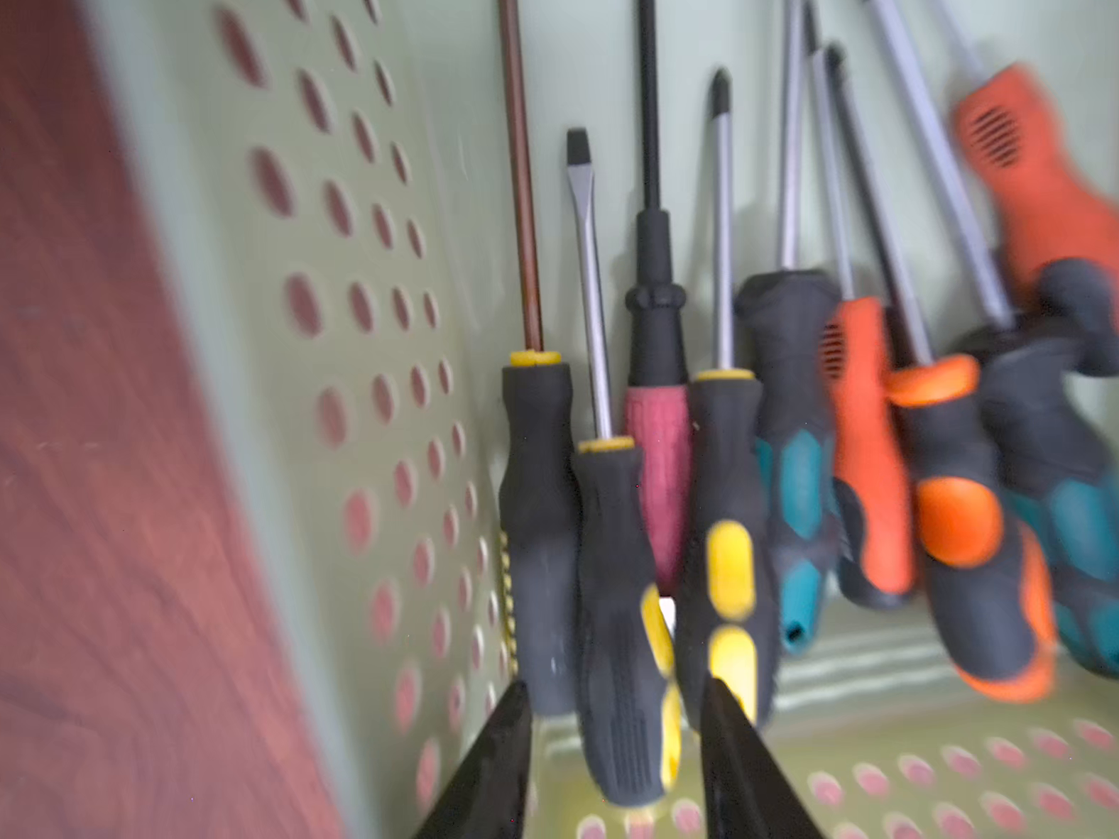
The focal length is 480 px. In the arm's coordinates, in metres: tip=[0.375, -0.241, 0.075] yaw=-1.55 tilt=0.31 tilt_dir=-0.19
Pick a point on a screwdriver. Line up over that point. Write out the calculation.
Screwdriver: at (628, 689)
Where the gripper would land: (617, 637)
Offset right in the image: about 0.003 m
Offset up in the image: about -0.011 m
Image right, in the arm's axes = (cos(yaw), sin(yaw)) = (cos(-1.55), sin(-1.55)) = (0.021, -1.000)
Image up, in the arm's axes = (-sin(yaw), cos(yaw)) = (1.000, 0.021)
Move = offset right * image right + offset up * image up = 0.003 * (0.021, -1.000) + (-0.011) * (1.000, 0.021) = (-0.011, -0.003) m
Goal = tip + move = (0.375, -0.241) + (-0.011, -0.003) = (0.364, -0.244) m
Length of the move = sqrt((-0.011)^2 + (-0.003)^2) = 0.011 m
Lined up to begin with (within 0.02 m)? 0.011 < 0.02, so yes
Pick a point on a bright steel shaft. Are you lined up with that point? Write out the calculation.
Bright steel shaft: at (940, 157)
Where the gripper would land: (617, 637)
Offset right in the image: about 0.091 m
Offset up in the image: about 0.111 m
Image right, in the arm's axes = (cos(yaw), sin(yaw)) = (cos(-1.55), sin(-1.55)) = (0.021, -1.000)
Image up, in the arm's axes = (-sin(yaw), cos(yaw)) = (1.000, 0.021)
Move = offset right * image right + offset up * image up = 0.091 * (0.021, -1.000) + 0.111 * (1.000, 0.021) = (0.113, -0.089) m
Goal = tip + move = (0.375, -0.241) + (0.113, -0.089) = (0.488, -0.330) m
Length of the move = sqrt(0.113^2 + (-0.089)^2) = 0.144 m
Lined up (within 0.02 m)? 0.144 >= 0.02, so no
